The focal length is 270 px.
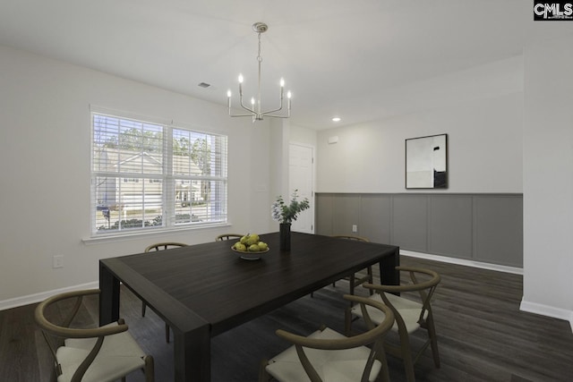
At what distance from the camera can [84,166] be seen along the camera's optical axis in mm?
3059

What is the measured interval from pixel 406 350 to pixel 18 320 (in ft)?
10.5

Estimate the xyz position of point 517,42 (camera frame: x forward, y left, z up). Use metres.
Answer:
(2.51, -2.18, 1.40)

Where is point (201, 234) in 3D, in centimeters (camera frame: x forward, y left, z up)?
(412, 131, -68)

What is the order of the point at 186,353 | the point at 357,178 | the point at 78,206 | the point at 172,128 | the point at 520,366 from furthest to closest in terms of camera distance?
the point at 357,178
the point at 172,128
the point at 78,206
the point at 520,366
the point at 186,353

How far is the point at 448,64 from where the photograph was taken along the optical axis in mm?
2965

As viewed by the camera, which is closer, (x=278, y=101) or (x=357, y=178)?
(x=278, y=101)

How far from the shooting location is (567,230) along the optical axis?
7.99 ft

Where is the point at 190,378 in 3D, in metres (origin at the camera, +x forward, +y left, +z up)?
(0.94, 0.34, -0.66)

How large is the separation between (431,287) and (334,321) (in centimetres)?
115

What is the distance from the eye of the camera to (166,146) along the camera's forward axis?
12.3 ft

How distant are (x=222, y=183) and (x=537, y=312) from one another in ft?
13.5

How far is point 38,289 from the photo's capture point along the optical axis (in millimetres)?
2797

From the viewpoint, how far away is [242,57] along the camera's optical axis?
282 cm

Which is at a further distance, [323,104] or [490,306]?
[323,104]

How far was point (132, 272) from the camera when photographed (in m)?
1.56

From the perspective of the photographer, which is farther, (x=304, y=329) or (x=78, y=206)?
(x=78, y=206)

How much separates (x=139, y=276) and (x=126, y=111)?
2.66 metres

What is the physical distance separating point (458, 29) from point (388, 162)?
9.86ft

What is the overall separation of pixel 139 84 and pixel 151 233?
6.44 ft

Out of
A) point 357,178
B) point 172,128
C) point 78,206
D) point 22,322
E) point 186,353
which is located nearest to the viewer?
point 186,353

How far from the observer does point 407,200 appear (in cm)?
488

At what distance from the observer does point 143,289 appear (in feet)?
4.32
